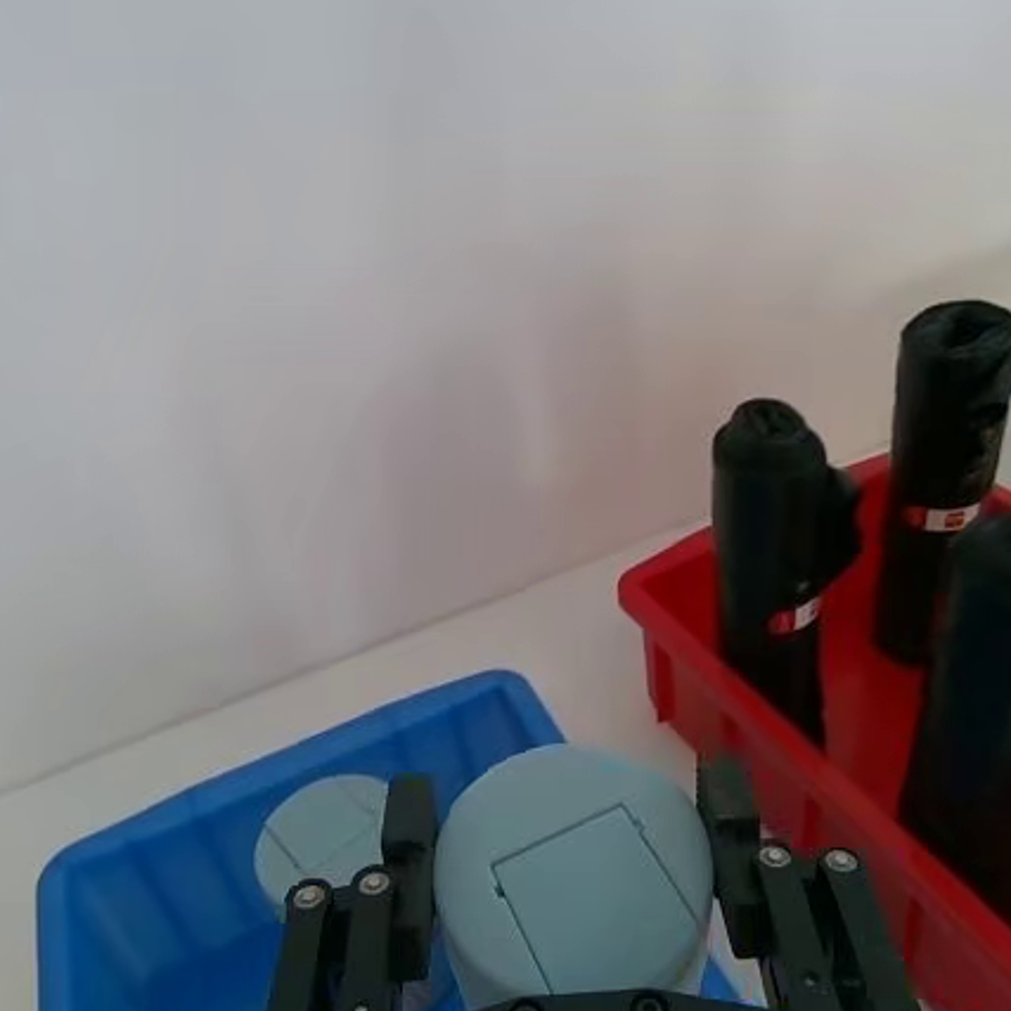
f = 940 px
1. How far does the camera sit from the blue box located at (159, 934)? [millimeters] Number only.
332
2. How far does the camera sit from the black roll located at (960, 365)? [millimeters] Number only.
328
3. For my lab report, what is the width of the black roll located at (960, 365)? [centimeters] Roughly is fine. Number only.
4
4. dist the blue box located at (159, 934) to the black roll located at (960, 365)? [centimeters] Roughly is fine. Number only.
35
